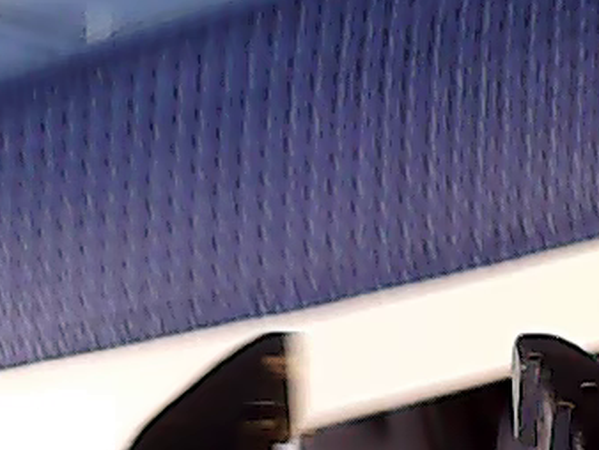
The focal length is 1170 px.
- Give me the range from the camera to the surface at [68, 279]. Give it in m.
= 0.341
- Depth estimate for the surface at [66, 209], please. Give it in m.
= 0.336
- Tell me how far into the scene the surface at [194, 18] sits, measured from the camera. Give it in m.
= 0.317
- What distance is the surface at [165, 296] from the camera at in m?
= 0.337
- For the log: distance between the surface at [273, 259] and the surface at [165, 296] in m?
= 0.034
